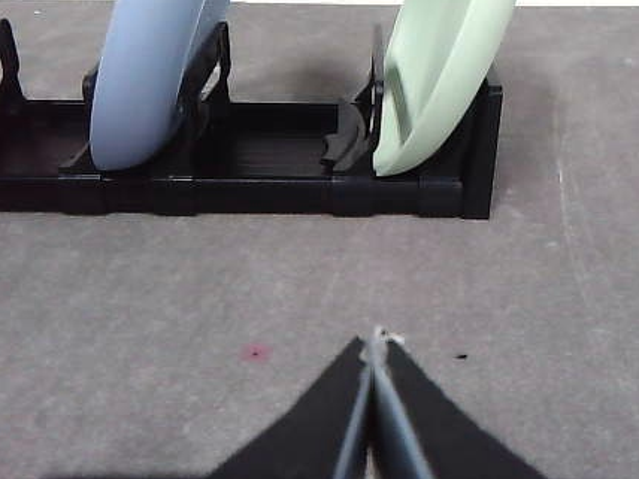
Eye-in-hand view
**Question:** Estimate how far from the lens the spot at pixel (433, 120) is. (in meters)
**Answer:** 0.325

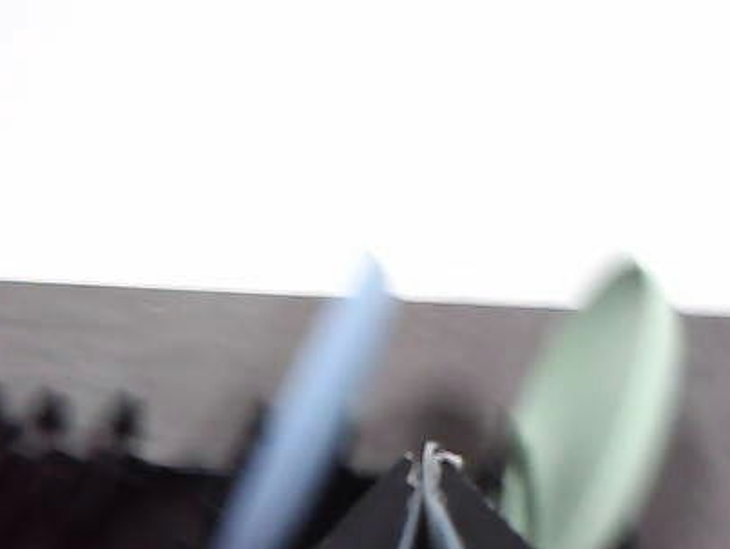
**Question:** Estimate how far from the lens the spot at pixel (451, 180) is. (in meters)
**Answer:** 0.753

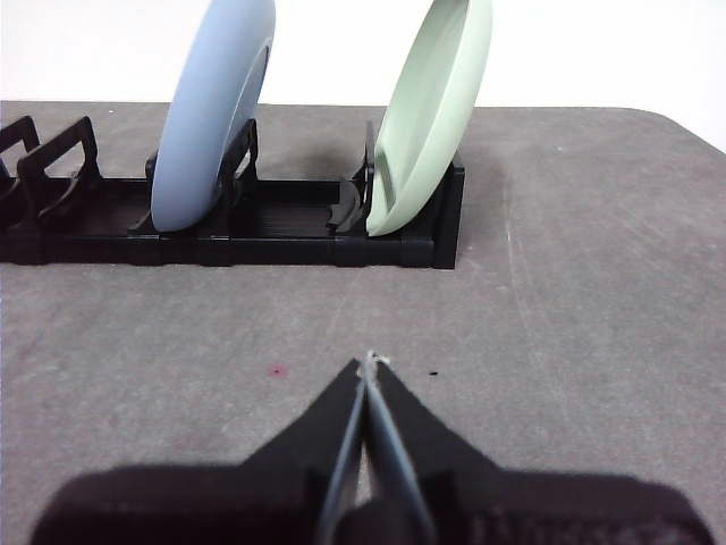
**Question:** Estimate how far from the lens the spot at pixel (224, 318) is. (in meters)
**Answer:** 0.329

